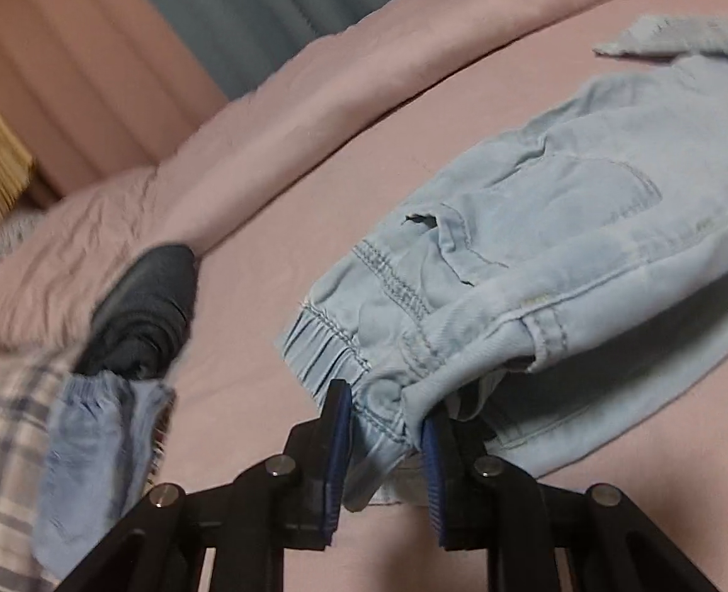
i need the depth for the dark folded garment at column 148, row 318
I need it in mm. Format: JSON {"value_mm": 386}
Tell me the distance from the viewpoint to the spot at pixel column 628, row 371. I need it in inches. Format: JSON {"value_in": 4.7}
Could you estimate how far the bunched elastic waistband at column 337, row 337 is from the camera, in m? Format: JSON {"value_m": 0.158}
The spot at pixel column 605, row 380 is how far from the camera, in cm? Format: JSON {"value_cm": 12.2}
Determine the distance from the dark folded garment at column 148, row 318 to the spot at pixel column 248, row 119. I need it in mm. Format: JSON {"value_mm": 503}
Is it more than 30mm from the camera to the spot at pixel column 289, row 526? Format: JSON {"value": true}
